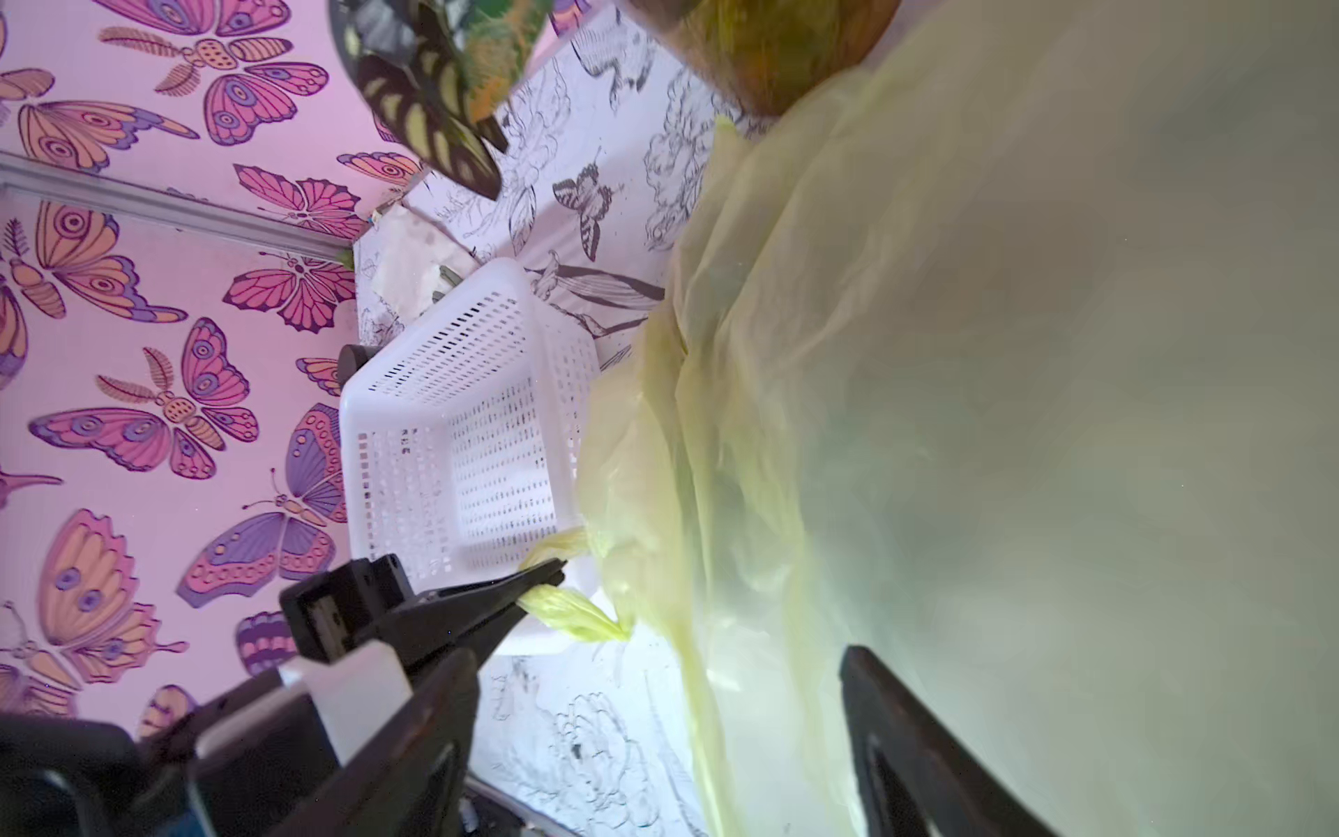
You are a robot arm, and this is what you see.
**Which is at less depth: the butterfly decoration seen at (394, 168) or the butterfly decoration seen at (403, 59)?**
Looks like the butterfly decoration seen at (403, 59).

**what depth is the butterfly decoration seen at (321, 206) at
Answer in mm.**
Approximately 713 mm.

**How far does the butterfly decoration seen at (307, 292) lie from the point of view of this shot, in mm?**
I'd say 782 mm.

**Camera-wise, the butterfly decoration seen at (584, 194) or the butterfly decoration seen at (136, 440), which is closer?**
The butterfly decoration seen at (584, 194), it seems.

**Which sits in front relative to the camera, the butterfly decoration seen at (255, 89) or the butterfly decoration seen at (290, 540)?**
Going with the butterfly decoration seen at (255, 89).

